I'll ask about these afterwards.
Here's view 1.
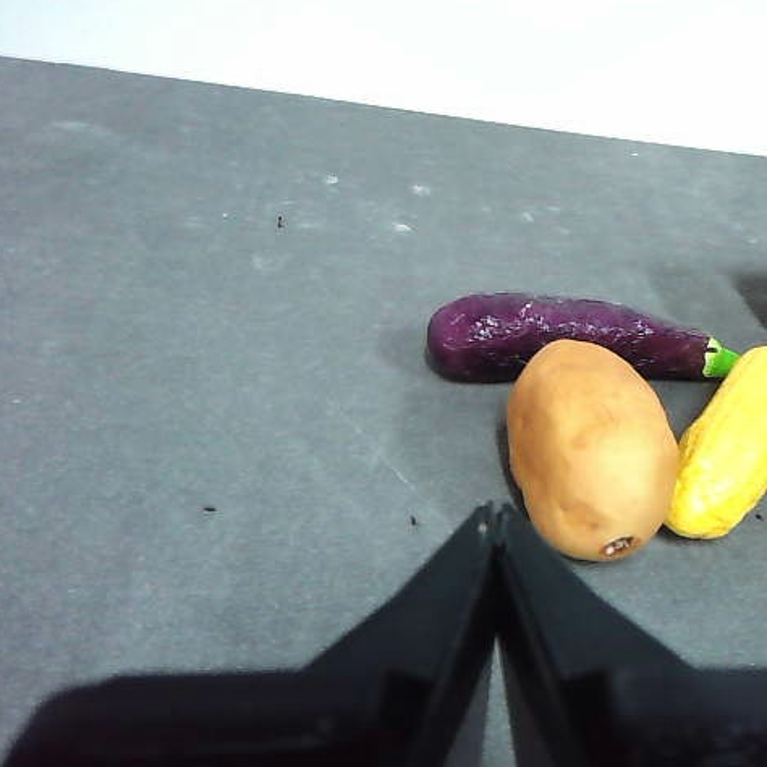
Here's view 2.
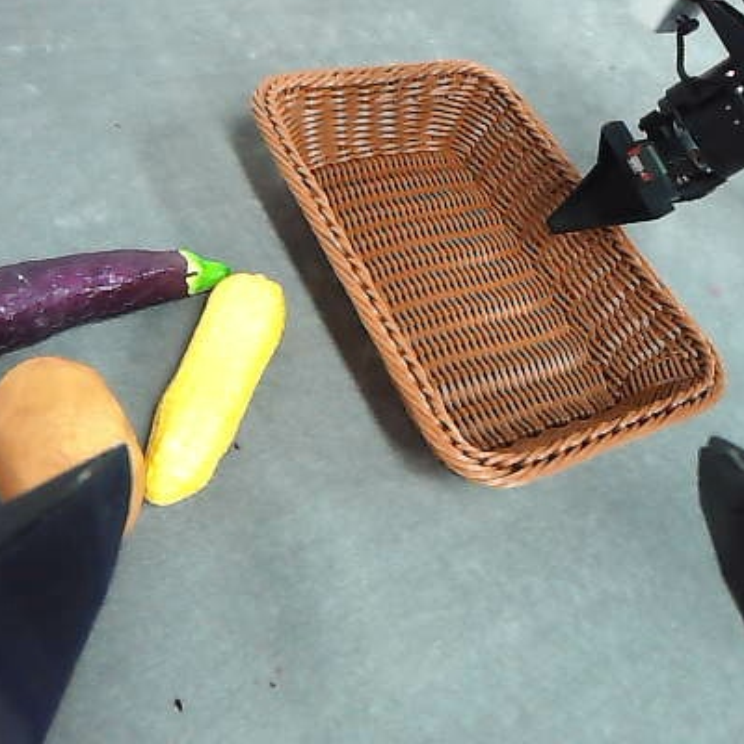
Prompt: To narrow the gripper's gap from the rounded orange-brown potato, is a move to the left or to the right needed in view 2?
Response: left

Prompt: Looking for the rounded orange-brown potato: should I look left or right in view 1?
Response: right

